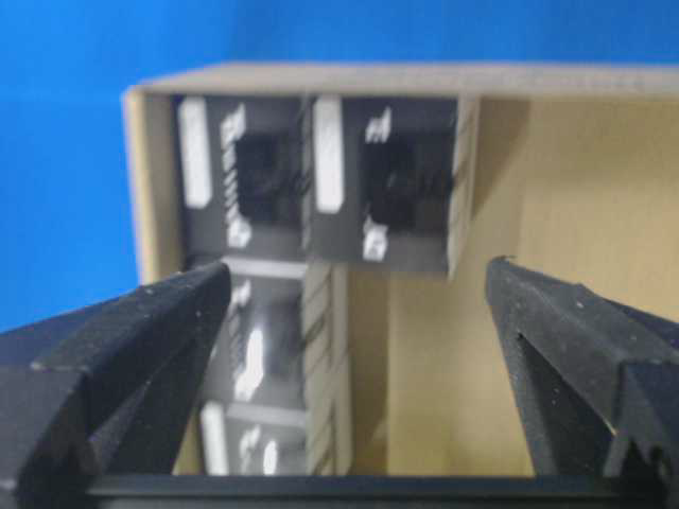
As far as I can tell, the point at (76, 93) is 11.9 in from the camera.
Looking through the camera, the point at (96, 397) is about 3.7 in away.
When the point at (163, 226) and the point at (81, 50) are compared by distance to the camera, the closer is the point at (163, 226).
The z-distance from the camera to the point at (620, 223) is 10.0 in.
The distance between the lens and the point at (167, 141) is 9.2 in.
